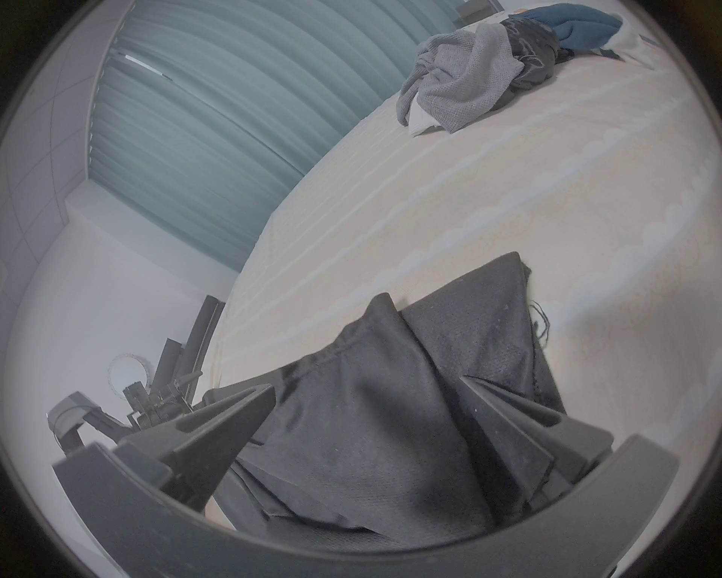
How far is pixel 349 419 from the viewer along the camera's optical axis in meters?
0.110

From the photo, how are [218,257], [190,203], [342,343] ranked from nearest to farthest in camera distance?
[342,343] → [190,203] → [218,257]

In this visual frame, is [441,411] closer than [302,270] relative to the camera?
Yes

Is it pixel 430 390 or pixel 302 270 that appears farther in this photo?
pixel 302 270

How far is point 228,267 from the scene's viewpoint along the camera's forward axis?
7.135 ft

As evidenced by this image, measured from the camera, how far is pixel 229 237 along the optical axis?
182.0 centimetres

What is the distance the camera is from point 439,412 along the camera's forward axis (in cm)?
7.8

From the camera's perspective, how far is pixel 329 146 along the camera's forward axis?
117.2 centimetres

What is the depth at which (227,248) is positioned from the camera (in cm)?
194.4

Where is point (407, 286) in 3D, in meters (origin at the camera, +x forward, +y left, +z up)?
(0.137, -0.034, 0.002)

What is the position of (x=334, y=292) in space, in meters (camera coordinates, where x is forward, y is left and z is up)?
(0.199, 0.027, -0.004)

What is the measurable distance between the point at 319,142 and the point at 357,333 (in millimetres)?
1486

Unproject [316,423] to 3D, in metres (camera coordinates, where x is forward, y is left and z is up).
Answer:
(0.124, 0.033, -0.099)

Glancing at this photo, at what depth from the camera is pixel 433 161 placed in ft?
0.615

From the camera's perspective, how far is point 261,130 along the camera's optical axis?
1057 millimetres

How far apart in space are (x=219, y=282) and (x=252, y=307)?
2.149 m

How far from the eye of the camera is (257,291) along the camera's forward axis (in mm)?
471

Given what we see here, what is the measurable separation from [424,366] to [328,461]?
3.50 inches

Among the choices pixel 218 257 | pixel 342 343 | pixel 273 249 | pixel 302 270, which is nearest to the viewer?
pixel 342 343

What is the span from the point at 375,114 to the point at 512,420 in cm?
103.4

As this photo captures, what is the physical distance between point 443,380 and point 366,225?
0.588 feet

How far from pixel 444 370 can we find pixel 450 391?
0.011 meters

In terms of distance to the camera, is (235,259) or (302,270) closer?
(302,270)
